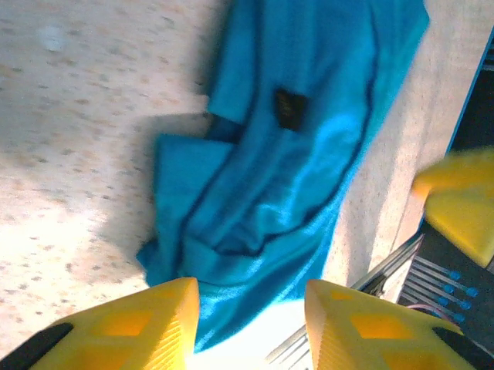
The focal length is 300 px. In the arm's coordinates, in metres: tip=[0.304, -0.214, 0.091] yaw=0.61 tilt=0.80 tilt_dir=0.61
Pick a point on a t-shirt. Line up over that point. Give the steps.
T-shirt: pixel (285, 153)
Spot straight below the gripper: (131, 201)
Gap right in the picture ≈ 0.063 m
Gap up in the picture ≈ 0.020 m
Picture right, in the arm's axes = (cos(yaw), sin(yaw)) = (cos(0.61), sin(0.61)) = (0.820, 0.573)
Picture up, in the arm's axes = (-sin(yaw), cos(yaw)) = (-0.573, 0.820)
Move = gap right × picture right + gap up × picture up = 0.063 × (0.820, 0.573) + 0.020 × (-0.573, 0.820) = (0.040, 0.052) m
New position = tip + move = (0.304, -0.214) + (0.040, 0.052) = (0.344, -0.162) m
Distance to move = √(0.040² + 0.052²) = 0.066 m
Lined up before the move (within 0.02 m)? 0.066 ≥ 0.02, so no
